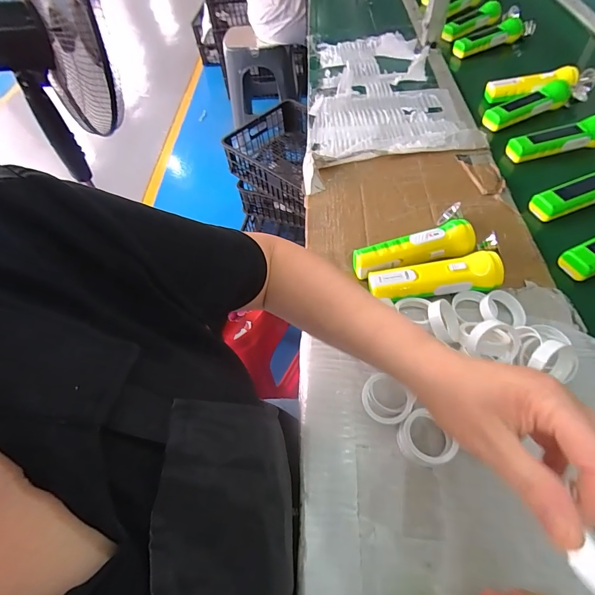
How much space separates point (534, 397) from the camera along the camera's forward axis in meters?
0.193

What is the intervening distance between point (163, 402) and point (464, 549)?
303 millimetres

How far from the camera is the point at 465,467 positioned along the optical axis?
1.130 ft

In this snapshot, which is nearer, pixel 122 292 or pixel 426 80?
pixel 122 292

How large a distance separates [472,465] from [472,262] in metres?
0.236

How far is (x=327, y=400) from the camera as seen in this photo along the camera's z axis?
0.392 metres

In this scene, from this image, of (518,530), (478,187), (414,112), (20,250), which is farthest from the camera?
(414,112)

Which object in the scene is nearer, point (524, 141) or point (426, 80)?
point (524, 141)

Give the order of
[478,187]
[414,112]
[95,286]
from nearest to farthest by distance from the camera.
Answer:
[95,286], [478,187], [414,112]

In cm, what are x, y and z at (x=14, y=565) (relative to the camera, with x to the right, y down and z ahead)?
(-11.8, 11.1, 14.2)

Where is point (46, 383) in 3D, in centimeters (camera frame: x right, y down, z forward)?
(-11.2, 3.9, 15.3)

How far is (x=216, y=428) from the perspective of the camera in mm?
228

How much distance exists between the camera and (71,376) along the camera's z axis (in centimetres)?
16.1

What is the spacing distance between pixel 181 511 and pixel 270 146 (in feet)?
4.485

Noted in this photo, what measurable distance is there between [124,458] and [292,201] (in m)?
1.109

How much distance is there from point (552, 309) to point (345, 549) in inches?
14.52

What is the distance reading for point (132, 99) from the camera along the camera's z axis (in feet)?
5.600

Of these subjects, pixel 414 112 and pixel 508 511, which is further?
pixel 414 112

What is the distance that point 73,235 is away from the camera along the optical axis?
0.181 m

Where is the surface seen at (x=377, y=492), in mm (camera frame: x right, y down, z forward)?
(80, 194, 340)

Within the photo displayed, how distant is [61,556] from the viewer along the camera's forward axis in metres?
0.155

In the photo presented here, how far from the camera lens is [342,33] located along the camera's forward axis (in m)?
0.844

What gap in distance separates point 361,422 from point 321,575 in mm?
141
